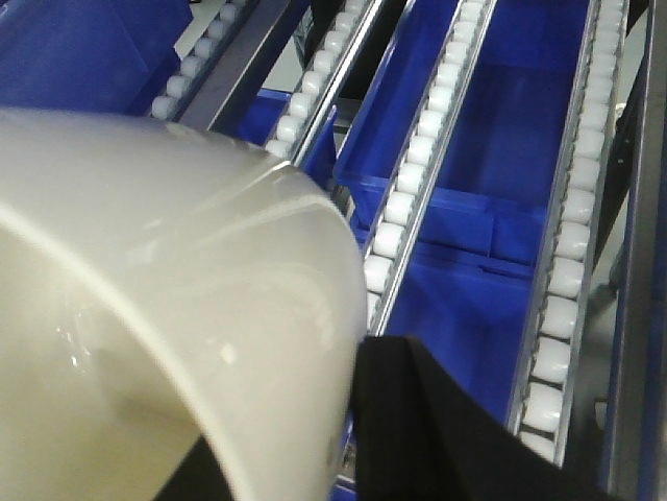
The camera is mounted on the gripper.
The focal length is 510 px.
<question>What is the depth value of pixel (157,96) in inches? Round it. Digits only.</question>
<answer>25</answer>
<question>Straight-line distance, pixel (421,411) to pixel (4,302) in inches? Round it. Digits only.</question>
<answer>4</answer>
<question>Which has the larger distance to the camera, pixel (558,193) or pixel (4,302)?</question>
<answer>pixel (558,193)</answer>
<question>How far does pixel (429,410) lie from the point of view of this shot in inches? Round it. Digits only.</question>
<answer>3</answer>
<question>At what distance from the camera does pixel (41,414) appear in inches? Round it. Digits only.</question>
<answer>6</answer>
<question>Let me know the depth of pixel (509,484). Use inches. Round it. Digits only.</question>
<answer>3</answer>
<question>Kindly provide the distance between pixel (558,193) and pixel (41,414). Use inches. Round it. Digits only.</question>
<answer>17</answer>
